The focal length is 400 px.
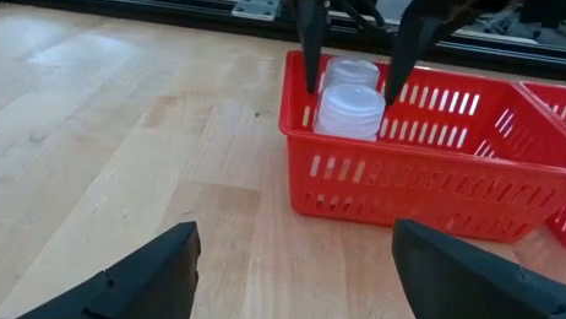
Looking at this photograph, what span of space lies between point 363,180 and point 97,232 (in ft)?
0.43

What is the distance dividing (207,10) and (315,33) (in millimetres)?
269

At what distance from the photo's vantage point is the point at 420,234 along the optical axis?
3.66 inches

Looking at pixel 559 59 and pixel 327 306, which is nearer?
pixel 327 306

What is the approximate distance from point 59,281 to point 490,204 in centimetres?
20.2

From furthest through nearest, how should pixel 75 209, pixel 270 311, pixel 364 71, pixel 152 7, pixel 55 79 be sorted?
pixel 152 7 → pixel 55 79 → pixel 364 71 → pixel 75 209 → pixel 270 311

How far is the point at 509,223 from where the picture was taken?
208mm

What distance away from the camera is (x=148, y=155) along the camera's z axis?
24.4 cm

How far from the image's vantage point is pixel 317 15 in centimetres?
23.2

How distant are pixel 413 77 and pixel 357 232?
12.0 centimetres

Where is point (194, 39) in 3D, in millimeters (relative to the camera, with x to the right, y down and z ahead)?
(-96, -129, 424)

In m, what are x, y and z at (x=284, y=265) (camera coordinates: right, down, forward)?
(0.001, 0.050, 0.188)

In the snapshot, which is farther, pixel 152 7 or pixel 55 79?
pixel 152 7

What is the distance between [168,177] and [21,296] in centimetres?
9.6

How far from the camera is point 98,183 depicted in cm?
21.7

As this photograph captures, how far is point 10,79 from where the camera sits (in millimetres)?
299

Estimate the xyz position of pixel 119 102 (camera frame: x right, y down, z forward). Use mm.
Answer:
(-124, -43, 294)

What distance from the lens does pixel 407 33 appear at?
0.769 feet

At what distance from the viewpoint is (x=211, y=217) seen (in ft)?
0.68

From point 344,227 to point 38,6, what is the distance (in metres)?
0.46

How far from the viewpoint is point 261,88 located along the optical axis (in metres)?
0.35

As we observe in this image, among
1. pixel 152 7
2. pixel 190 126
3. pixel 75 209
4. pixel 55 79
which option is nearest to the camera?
pixel 75 209

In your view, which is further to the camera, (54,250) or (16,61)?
(16,61)
